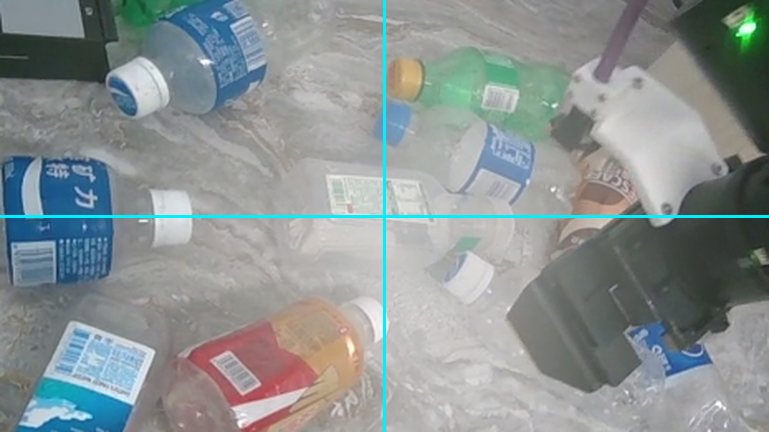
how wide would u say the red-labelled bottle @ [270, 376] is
6.0 cm
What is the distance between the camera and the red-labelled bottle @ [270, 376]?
31.2 cm
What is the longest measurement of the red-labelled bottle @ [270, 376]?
12.9 cm
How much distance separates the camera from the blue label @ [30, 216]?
29.5 cm
